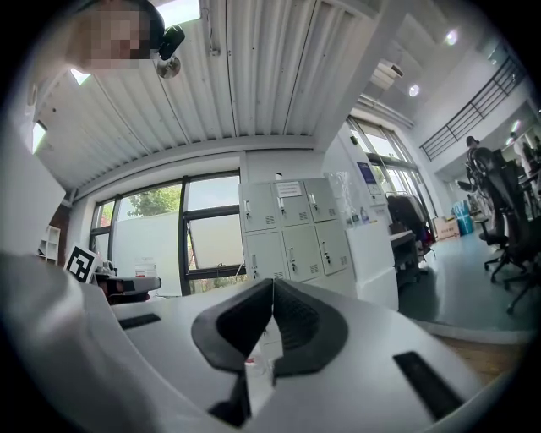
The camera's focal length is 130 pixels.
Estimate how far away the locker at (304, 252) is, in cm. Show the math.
True span ≈ 28.4 cm
Endpoints: (285, 256), (319, 250)
Span in pixels = √((319 - 285)² + (256 - 250)²) = 35 px
Depth = focal length × true span / span in pixels = 130 × 28.4 / 35 = 105.5 cm
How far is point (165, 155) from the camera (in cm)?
152.1
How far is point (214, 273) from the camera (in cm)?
150.9
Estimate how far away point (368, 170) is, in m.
1.973
